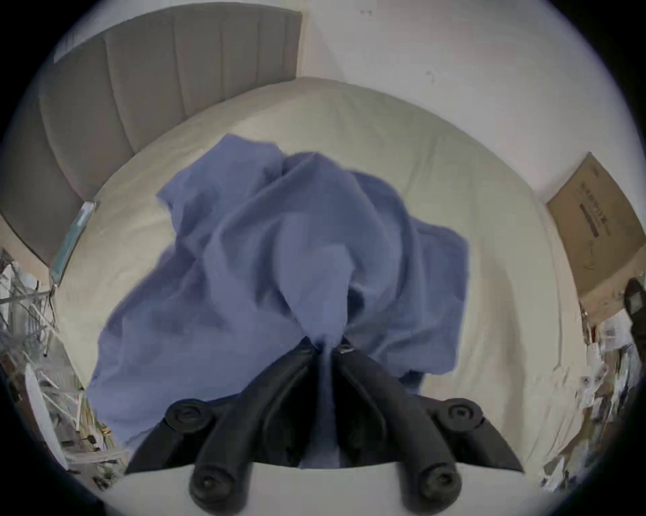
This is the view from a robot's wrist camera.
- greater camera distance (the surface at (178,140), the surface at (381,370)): The surface at (178,140).
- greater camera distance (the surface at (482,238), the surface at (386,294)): The surface at (482,238).
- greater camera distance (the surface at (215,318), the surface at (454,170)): The surface at (454,170).
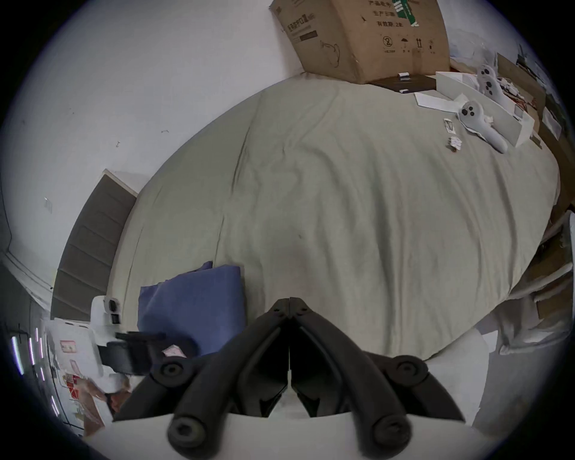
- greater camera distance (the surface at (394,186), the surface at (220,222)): The surface at (220,222).
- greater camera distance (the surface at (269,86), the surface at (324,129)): The surface at (269,86).
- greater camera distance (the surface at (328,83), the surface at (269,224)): The surface at (328,83).
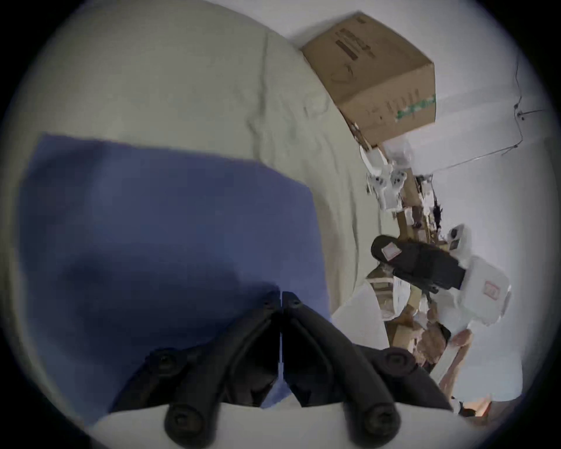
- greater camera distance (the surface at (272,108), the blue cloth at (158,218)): The surface at (272,108).
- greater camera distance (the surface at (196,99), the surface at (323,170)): The surface at (323,170).
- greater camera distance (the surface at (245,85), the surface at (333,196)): The surface at (333,196).
